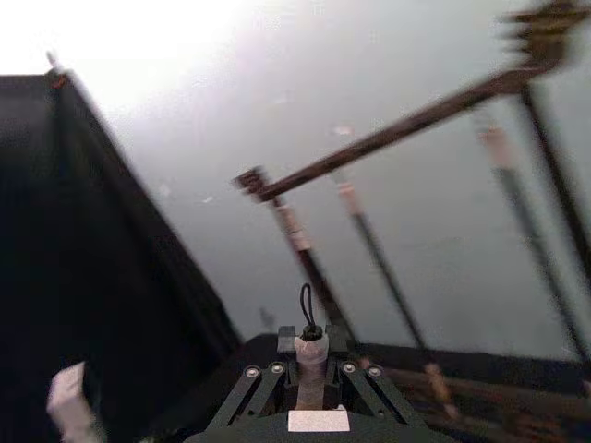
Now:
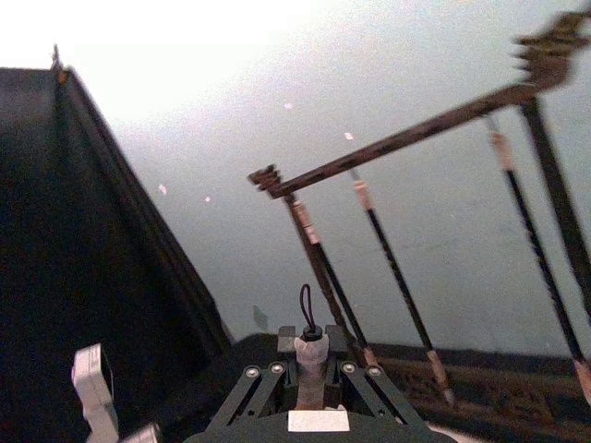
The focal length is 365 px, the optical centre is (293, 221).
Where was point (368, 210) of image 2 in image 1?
[355, 215]
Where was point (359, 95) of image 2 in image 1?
[351, 87]
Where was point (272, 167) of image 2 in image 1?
[256, 170]
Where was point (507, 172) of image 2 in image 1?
[502, 170]
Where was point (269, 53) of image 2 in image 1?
[256, 46]
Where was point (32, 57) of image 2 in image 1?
[28, 64]
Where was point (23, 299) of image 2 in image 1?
[29, 306]
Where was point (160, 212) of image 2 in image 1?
[163, 214]
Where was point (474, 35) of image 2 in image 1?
[469, 15]
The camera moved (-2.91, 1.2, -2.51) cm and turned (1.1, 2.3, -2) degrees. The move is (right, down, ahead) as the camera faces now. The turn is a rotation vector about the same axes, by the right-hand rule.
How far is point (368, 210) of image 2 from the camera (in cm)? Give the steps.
In image 1: (355, 215)
Lens distortion: small
Corrected for the turn = (355, 215) rotated by (-1.1, -2.3, 2) degrees = (340, 224)
Disparity in x = 340 − 368 = -28 px
Pixels from centre = 340 − 293 = 47 px
Depth = (focal length × move right − pixels from centre × move ahead) ÷ disparity = (365 × (-2.91) − 47 × (-2.51)) ÷ (-28) = (-1062.15 − (-117.97)) ÷ (-28) = -944.18 ÷ (-28) = 33.7 cm
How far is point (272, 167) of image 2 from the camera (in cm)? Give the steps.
In image 1: (256, 170)
Lens distortion: small
Corrected for the turn = (256, 170) rotated by (-1.1, -2.3, 2) degrees = (243, 175)
Disparity in x = 243 − 272 = -29 px
Pixels from centre = 243 − 293 = -50 px
Depth = (focal length × move right − pixels from centre × move ahead) ÷ disparity = (365 × (-2.91) − (-50) × (-2.51)) ÷ (-29) = (-1062.15 − 125.5) ÷ (-29) = -1187.65 ÷ (-29) = 41.0 cm
